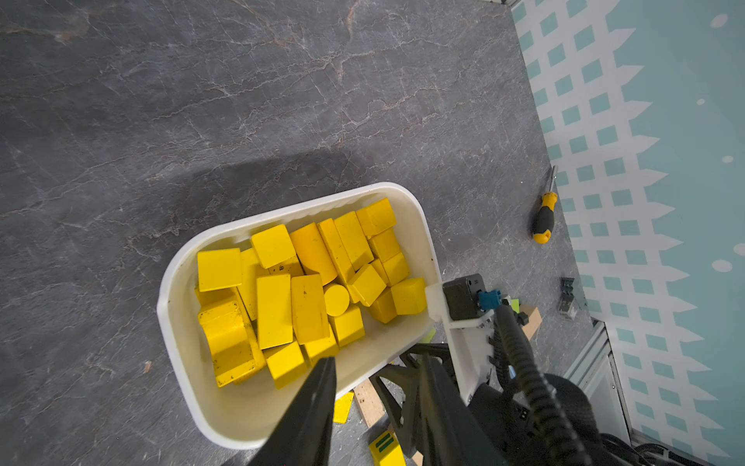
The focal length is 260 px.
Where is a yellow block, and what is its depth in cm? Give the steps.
Position in the image: (218, 264)
Opposite edges: (217, 250), (221, 288)
Apparent size = sqrt((221 - 217)^2 + (288 - 250)^2) = 38 px
True size: about 2.9 cm
Depth = focal length * true size / apparent size = 260 * 2.9 / 38 = 19.8 cm
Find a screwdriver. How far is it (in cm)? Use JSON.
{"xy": [544, 217], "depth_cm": 49.7}
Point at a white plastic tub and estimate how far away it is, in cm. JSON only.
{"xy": [236, 414], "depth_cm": 21.2}
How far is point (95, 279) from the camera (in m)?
0.207
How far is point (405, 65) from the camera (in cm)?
38.7
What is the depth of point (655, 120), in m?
0.454
